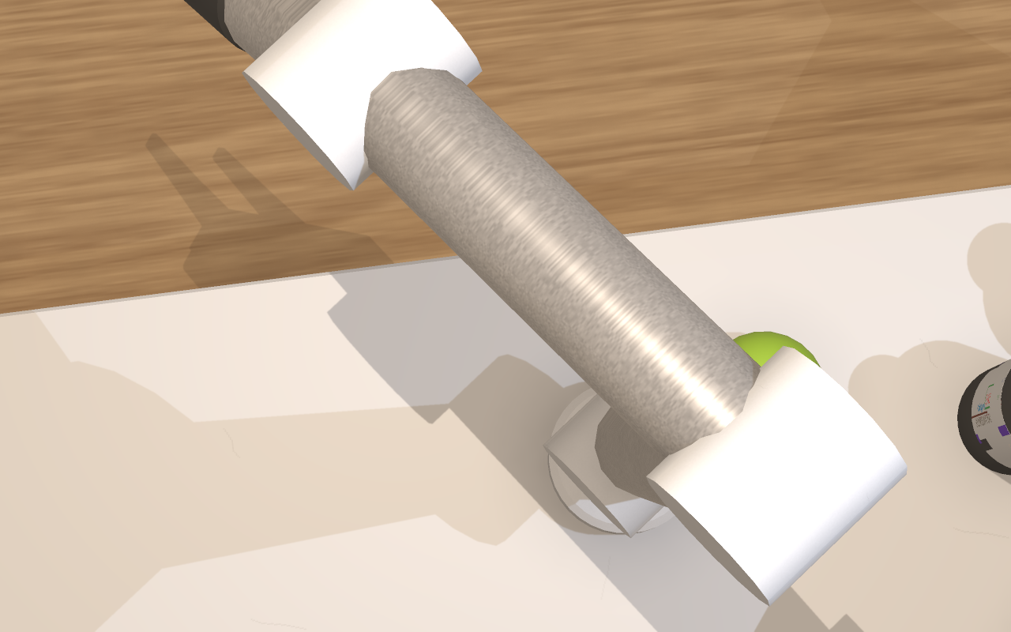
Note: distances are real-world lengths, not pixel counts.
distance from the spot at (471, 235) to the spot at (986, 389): 0.5 m
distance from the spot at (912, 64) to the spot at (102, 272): 0.7 m
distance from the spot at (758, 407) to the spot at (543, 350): 0.5 m
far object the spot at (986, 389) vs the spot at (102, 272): The spot at (102, 272)
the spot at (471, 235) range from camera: 0.9 m
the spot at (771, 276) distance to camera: 1.3 m
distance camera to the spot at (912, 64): 2.1 m
